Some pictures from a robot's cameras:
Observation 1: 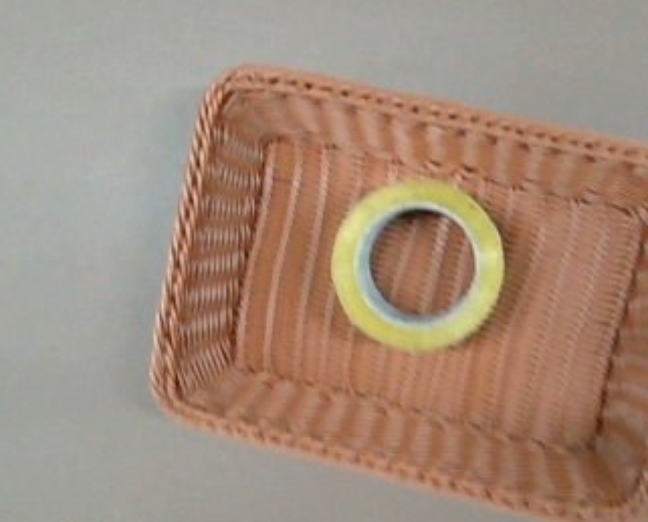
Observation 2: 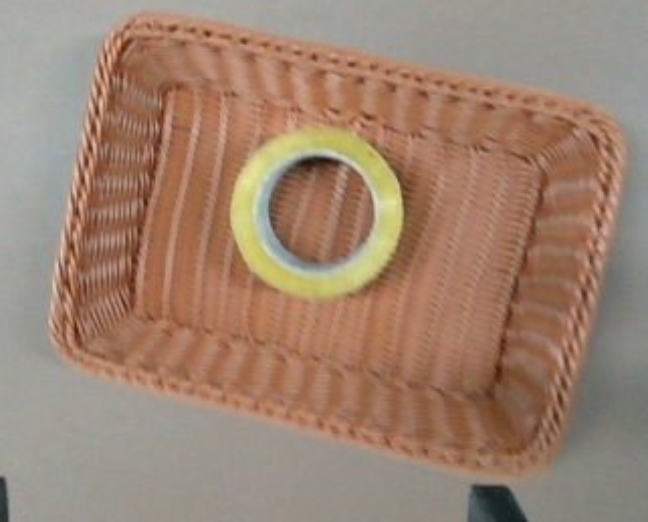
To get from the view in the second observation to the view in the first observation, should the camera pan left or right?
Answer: Left.
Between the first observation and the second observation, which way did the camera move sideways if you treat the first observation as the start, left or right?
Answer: Right.
